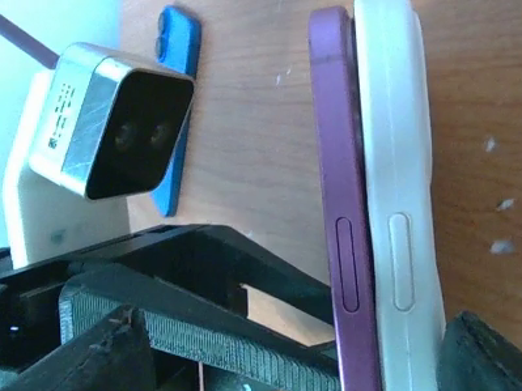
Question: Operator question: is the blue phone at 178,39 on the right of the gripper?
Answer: No.

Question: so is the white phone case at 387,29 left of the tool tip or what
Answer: No.

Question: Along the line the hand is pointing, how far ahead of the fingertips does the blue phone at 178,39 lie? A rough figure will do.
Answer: 27 cm.

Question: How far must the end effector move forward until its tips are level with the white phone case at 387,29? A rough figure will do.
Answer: 3 cm.

